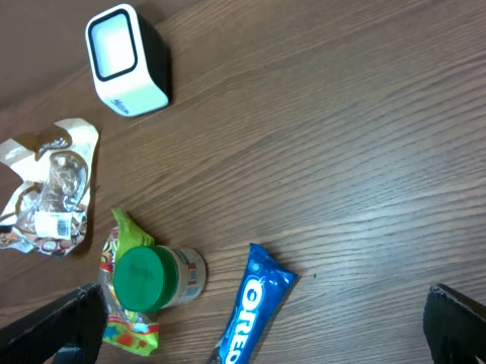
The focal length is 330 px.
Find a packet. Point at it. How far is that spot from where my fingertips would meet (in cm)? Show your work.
Where the fingertips would meet: at (262, 300), depth ≈ 9.5 cm
Packet: at (39, 225), depth ≈ 46.7 cm
Ahead = object depth - fingertip depth = 46.7 - 9.5 = 37.2 cm
Right of the fingertips ≈ -32.0 cm
Down from the fingertips ≈ 3.1 cm
Distance = √(ahead² + right² + down²) = √(37.2² + (-32.0)² + 3.1²) = 49.2 cm
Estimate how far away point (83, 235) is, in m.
0.47
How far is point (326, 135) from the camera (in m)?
0.38
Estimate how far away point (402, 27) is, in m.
0.37
